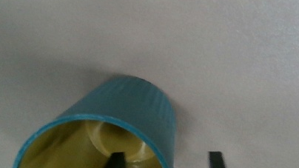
**Please state the horizontal and vertical adjustment that aligns the gripper's axis with the teal ribbed cup at (x=124, y=113). Give it in millimeters. A rough figure will do. Format: JSON Positive means right and down.**
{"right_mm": -23, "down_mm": -31}

**Depth estimate for the teal ribbed cup at (x=124, y=113), please. Give it in millimeters. A rough figure will do. Format: JSON**
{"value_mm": 160}

